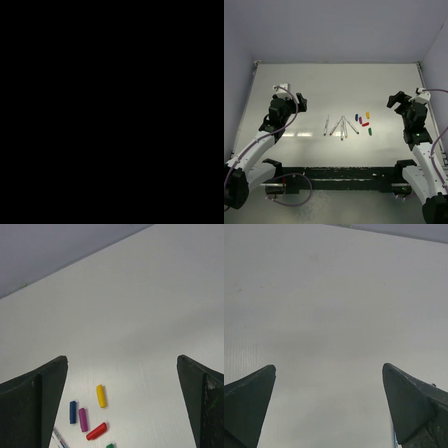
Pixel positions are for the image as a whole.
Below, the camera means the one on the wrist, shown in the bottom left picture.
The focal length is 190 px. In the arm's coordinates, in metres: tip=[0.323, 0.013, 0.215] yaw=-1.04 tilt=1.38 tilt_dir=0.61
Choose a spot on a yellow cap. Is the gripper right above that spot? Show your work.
Yellow cap: pixel (101, 396)
Going straight down, the gripper lands at: (167, 398)
Error right in the picture ~ -0.120 m
Error up in the picture ~ 0.009 m
Picture right, in the arm's axes = (cos(yaw), sin(yaw)) = (cos(-1.04), sin(-1.04)) = (0.506, -0.862)
Picture up, in the arm's axes = (-sin(yaw), cos(yaw)) = (0.862, 0.506)
Move = error right * picture right + error up * picture up = -0.120 * (0.506, -0.862) + 0.009 * (0.862, 0.506) = (-0.053, 0.108) m
Goal = tip + move = (0.323, 0.013) + (-0.053, 0.108) = (0.270, 0.121) m
Distance to move = sqrt((-0.053)**2 + 0.108**2) = 0.120 m
Lined up (within 0.02 m)? 0.120 >= 0.02, so no
